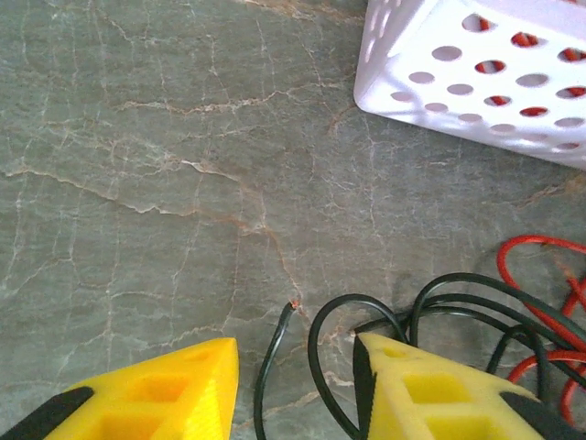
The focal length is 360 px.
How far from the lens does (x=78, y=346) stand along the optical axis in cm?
12.8

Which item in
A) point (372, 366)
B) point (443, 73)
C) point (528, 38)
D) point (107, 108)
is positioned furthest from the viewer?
point (107, 108)

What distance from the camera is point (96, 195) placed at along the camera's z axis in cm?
13.7

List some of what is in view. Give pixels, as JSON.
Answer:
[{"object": "black cable", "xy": [312, 348]}]

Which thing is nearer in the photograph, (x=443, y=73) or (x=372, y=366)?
(x=372, y=366)

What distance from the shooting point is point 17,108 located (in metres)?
0.136

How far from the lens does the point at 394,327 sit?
0.144 meters

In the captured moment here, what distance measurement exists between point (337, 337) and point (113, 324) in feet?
0.279

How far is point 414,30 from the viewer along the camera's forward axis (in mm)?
99

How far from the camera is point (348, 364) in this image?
0.469 ft

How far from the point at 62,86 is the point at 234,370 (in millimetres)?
127

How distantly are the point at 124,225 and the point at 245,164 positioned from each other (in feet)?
0.173

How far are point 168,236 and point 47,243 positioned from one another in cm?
4.3

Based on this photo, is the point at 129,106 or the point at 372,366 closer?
the point at 372,366

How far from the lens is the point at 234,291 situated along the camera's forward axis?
140mm

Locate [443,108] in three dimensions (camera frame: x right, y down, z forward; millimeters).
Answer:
(60, -43, 139)

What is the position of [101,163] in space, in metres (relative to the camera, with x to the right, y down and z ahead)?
(-0.073, -0.022, 0.139)

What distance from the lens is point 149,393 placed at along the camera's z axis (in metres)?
0.074
